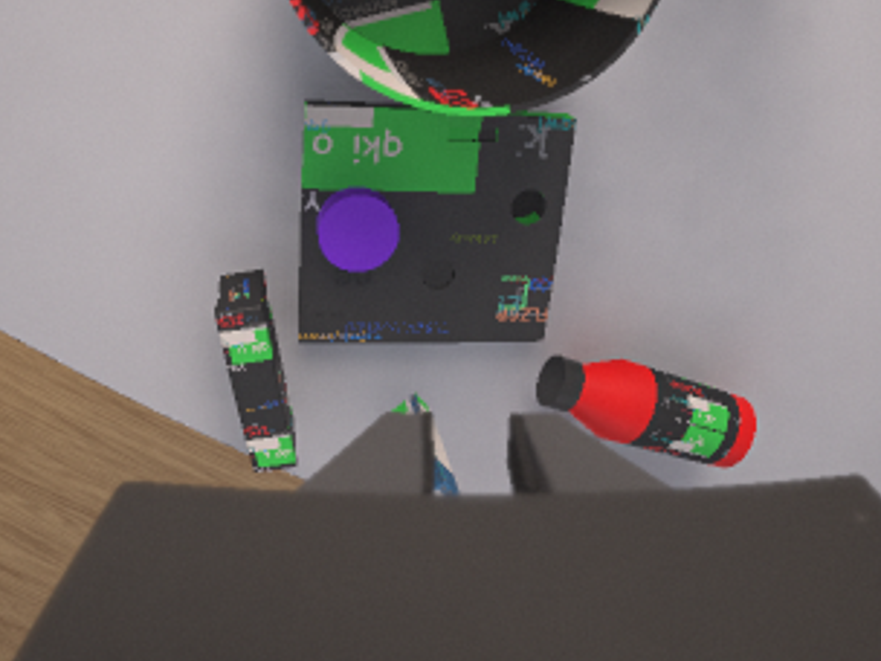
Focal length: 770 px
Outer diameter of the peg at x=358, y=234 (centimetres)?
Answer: 3.9
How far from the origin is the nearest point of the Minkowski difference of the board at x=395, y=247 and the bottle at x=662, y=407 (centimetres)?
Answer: 1.1
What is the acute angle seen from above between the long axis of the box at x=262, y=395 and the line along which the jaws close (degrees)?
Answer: 84
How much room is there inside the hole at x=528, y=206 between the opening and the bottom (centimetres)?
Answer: 1.1
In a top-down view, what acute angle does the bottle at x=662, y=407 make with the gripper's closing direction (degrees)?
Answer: 23
